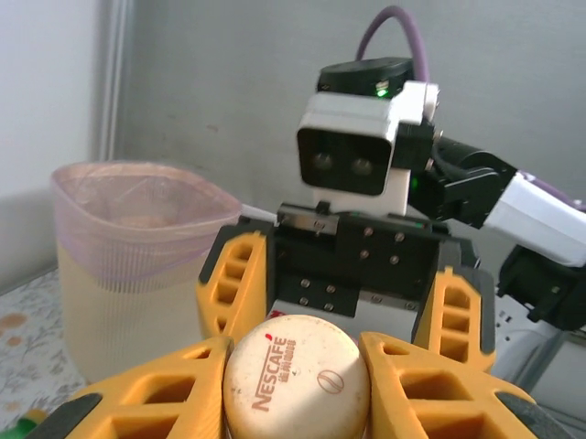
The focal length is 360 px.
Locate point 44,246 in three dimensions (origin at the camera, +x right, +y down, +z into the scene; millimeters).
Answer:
(-558, 61, 814)

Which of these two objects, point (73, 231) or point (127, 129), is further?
point (127, 129)

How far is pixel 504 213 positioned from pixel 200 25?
0.713m

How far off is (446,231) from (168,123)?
790 millimetres

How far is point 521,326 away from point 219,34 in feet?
2.453

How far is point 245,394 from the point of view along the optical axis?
7.2 centimetres

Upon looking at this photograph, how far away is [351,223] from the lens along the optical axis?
191 mm

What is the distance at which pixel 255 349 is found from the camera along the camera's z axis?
7.9cm

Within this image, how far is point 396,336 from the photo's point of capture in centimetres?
85.1

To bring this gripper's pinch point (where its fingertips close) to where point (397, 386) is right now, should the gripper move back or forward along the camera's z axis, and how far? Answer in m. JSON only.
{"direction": "back", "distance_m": 0.028}

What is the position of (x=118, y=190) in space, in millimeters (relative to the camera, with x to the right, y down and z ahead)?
(-302, -51, 637)

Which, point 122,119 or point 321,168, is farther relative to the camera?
point 122,119

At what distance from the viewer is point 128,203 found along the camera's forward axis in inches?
25.96

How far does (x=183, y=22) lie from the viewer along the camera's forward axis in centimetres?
76.9

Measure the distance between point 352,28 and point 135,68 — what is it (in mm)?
497

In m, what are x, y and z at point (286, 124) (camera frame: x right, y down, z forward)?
(-0.006, -0.206, 0.783)

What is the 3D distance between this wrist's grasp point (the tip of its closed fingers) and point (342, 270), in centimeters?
11.9

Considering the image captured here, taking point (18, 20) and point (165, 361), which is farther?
point (18, 20)

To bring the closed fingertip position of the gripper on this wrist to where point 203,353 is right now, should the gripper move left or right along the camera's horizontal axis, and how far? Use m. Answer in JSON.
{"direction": "left", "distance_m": 0.021}

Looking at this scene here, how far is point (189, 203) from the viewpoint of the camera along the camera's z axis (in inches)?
27.00

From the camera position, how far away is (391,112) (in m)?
0.150

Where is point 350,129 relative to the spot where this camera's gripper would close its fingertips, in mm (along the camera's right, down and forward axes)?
(23, -72, 54)

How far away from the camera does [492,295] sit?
155 millimetres

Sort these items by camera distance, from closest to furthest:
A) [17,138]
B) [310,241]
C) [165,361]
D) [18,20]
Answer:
[165,361] < [310,241] < [18,20] < [17,138]

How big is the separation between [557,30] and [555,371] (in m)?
0.696

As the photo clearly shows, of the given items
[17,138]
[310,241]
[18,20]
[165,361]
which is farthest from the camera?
[17,138]

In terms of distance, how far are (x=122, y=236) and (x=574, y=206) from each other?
49.1cm
